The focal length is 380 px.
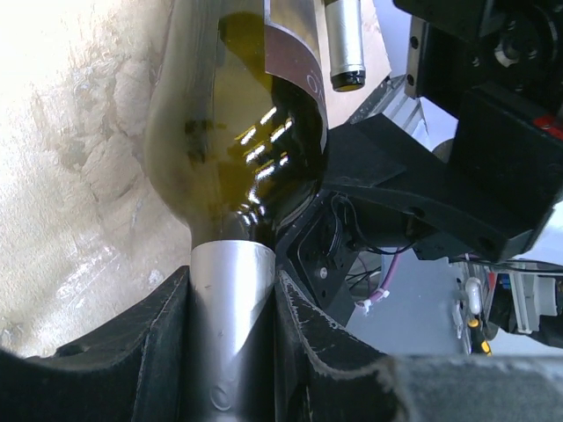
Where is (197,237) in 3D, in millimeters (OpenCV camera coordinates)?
(-28, 9, 125)

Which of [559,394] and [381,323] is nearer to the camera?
[559,394]

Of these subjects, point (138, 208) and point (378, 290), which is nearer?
point (138, 208)

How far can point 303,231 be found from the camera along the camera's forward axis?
323 millimetres

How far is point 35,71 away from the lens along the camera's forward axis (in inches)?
6.58

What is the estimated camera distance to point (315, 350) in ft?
0.239

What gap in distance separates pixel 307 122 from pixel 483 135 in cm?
7.7

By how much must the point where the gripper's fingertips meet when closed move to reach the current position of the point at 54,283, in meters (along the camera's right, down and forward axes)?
(-0.088, 0.009, 0.022)

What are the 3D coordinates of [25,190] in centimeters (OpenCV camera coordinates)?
(-11.6, -0.9, 16.2)

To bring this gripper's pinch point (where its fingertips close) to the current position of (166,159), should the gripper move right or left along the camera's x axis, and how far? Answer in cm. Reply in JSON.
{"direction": "left", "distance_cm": 2.1}

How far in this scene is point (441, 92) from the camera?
195mm

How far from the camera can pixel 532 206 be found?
157mm

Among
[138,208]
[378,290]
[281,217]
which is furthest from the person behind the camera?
[378,290]

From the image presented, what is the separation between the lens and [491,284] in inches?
35.08

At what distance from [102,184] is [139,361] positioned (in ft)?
0.489

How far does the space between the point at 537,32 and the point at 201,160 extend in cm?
12.6

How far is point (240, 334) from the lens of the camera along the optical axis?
0.107m

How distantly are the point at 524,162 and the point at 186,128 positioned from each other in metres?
0.127

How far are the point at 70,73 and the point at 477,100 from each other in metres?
0.186

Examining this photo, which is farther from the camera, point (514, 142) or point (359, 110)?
point (359, 110)

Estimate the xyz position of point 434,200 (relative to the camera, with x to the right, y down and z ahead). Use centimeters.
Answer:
(6.7, -0.5, 17.4)

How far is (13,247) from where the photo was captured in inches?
6.16

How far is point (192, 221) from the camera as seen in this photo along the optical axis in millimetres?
128

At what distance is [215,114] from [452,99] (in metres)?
0.125

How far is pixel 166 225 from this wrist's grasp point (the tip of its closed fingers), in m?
0.091

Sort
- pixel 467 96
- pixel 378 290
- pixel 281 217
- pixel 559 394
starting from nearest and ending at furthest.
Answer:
pixel 559 394 < pixel 281 217 < pixel 467 96 < pixel 378 290

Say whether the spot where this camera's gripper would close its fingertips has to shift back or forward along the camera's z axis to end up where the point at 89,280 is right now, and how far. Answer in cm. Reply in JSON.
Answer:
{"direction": "forward", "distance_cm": 3.6}
